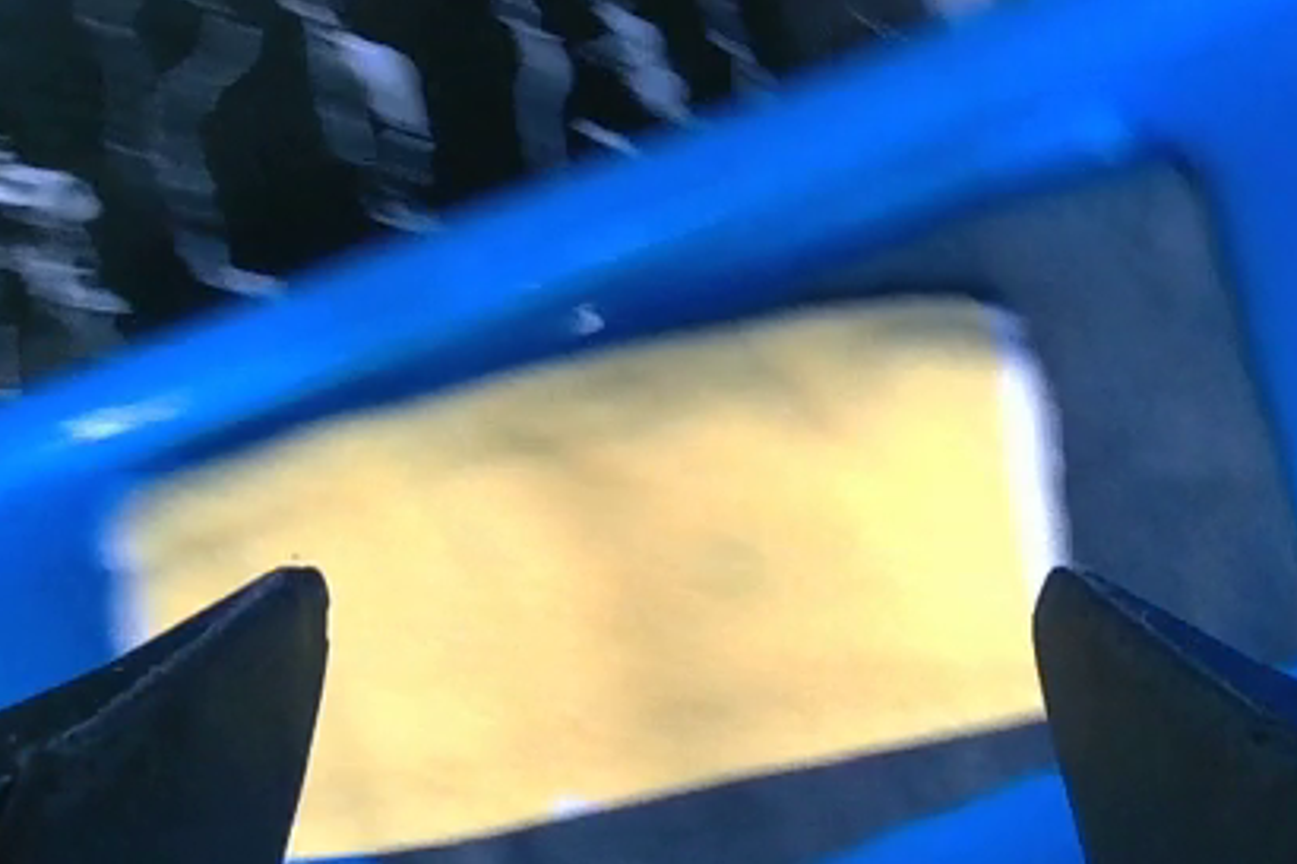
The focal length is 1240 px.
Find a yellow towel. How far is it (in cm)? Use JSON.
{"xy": [634, 571], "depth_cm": 33.0}
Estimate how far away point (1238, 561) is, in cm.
35.2
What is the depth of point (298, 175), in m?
0.344
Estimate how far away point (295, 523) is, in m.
0.328
